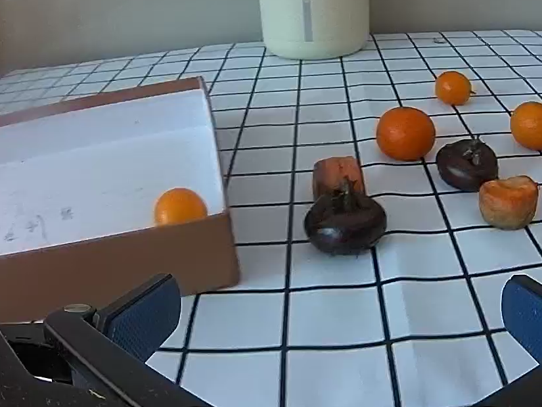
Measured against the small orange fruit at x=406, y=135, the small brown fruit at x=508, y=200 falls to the right in the image.
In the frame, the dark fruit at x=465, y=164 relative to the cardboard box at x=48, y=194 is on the right.
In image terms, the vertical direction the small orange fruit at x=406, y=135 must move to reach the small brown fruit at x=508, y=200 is down.
